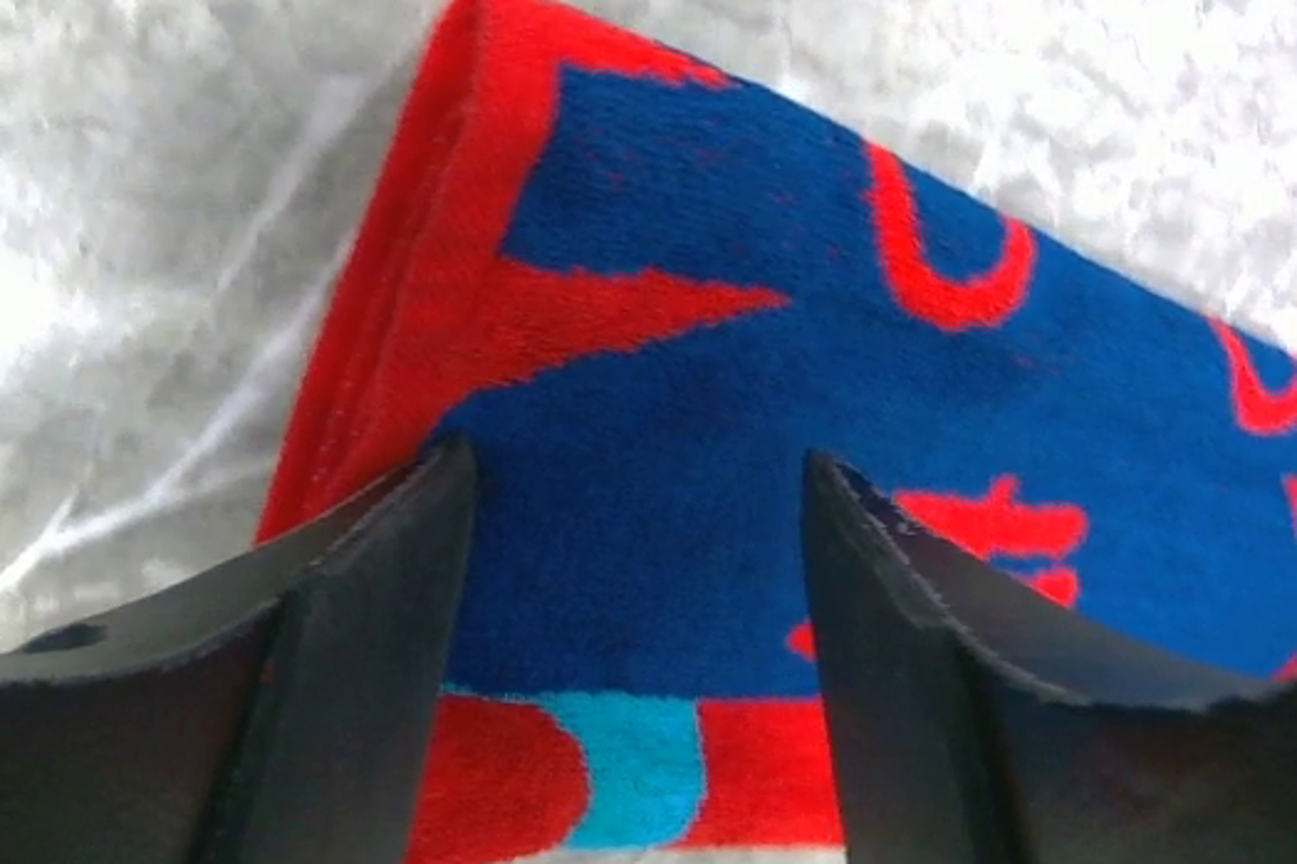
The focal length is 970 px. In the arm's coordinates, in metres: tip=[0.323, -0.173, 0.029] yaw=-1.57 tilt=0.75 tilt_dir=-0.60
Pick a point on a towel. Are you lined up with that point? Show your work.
Towel: at (637, 273)
Where the gripper would land if it went straight down: (609, 449)
Gap right in the image ≈ 0.003 m
Gap up in the image ≈ 0.029 m
Image right, in the arm's axes = (cos(yaw), sin(yaw)) = (cos(-1.57), sin(-1.57)) = (0.001, -1.000)
Image up, in the arm's axes = (-sin(yaw), cos(yaw)) = (1.000, 0.001)
Move = gap right × image right + gap up × image up = 0.003 × (0.001, -1.000) + 0.029 × (1.000, 0.001) = (0.029, -0.003) m
Target = tip + move = (0.323, -0.173) + (0.029, -0.003) = (0.352, -0.176) m
Distance to move = √(0.029² + (-0.003)²) = 0.029 m
Lined up (within 0.02 m)? 0.029 ≥ 0.02, so no
